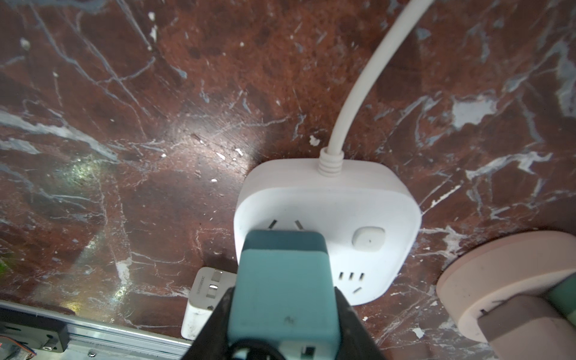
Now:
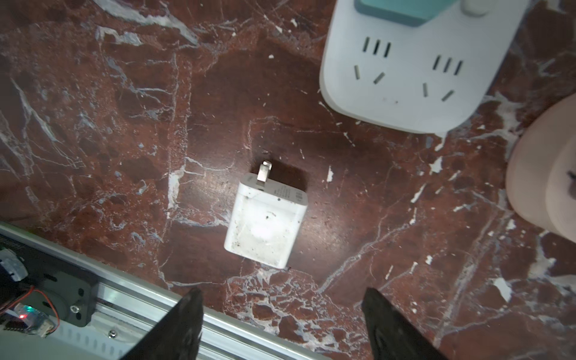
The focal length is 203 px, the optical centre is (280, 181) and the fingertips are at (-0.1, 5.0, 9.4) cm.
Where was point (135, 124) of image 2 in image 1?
[61, 224]
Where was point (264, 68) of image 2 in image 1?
[206, 190]
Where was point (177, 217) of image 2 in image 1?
[133, 289]
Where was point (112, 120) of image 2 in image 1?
[30, 219]
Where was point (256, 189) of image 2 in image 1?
[205, 311]
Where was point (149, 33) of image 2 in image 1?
[47, 143]
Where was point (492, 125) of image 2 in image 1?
[437, 248]
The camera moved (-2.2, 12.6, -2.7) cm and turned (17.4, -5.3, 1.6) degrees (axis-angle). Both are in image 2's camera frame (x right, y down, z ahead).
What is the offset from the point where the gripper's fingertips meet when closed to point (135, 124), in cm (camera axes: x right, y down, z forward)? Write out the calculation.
Same point in image 1: (61, 224)
Lens distortion: small
Without the rotation = (61, 224) rotated by (-17.4, 5.3, -1.6) degrees = (78, 294)
Shift in y = 294 - 124 = 170 px
Pixels from centre = 294 - 181 = 113 px
Depth = (focal length * move down - pixels from centre * move ahead) / shift = (203 * 12.6 - 113 * (-2.7)) / 170 = (2557.8 - (-305.1)) / 170 = 2862.9 / 170 = 16.8 cm
Right of the camera ≈ -12.0 cm
Down from the camera ≈ -4.4 cm
From the fingertips = (right, down, depth) - fingertips = (-12.0, -4.4, 16.8) - (-0.1, 5.0, 9.4) = (-11.9, -9.4, 7.4) cm
Between the fingers? no
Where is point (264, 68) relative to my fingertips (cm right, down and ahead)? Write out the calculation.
Same point in image 1: (206, 190)
Lens distortion: small
Without the rotation = (206, 190) rotated by (-17.4, 5.3, -1.6) degrees = (224, 255)
Shift in y = 255 - 68 = 187 px
Pixels from centre = 255 - 181 = 74 px
Depth = (focal length * move down - pixels from centre * move ahead) / shift = (203 * 12.6 - 74 * (-2.7)) / 187 = (2557.8 - (-199.8)) / 187 = 2757.6 / 187 = 14.7 cm
Right of the camera ≈ -1.2 cm
Down from the camera ≈ -7.6 cm
From the fingertips = (right, down, depth) - fingertips = (-1.2, -7.6, 14.7) - (-0.1, 5.0, 9.4) = (-1.1, -12.6, 5.3) cm
Between the fingers? no
